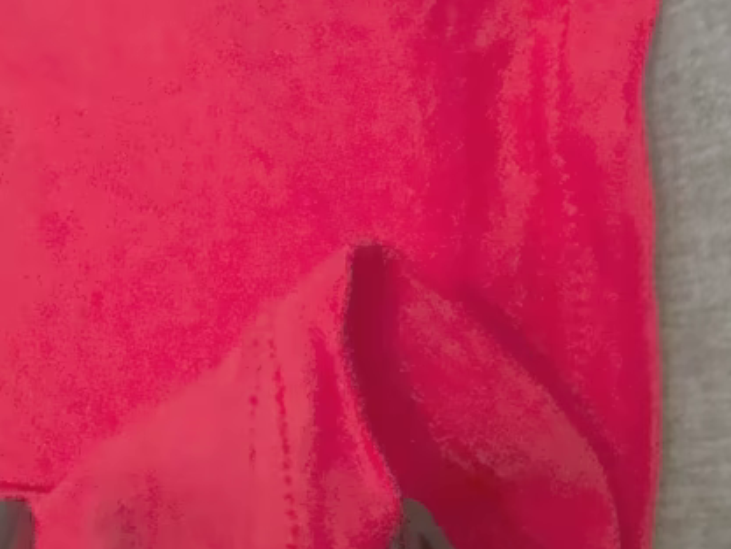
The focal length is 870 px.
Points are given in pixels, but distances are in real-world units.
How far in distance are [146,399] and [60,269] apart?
0.038 meters

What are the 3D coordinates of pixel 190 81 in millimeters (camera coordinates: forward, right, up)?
(163, -33, 35)

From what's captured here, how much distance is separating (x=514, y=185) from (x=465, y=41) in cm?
2.2

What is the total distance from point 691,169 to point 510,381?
0.034m

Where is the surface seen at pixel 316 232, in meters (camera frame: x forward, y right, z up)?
(0.144, -0.008, 0.007)

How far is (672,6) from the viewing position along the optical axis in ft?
0.421

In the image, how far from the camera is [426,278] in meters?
0.129

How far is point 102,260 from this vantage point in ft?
0.566

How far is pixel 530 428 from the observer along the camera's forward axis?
0.121 m

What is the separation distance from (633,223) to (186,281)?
7.7 centimetres

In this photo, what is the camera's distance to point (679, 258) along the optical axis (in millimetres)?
122

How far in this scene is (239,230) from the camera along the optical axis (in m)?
0.153

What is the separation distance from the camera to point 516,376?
122 mm

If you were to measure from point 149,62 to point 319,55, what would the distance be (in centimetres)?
4.1

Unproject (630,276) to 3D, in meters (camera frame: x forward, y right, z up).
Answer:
(0.121, 0.033, -0.001)

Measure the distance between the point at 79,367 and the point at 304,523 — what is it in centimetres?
8.8

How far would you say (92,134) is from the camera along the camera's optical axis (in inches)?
7.02

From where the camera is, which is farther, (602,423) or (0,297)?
(0,297)

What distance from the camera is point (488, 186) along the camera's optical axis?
0.133 metres
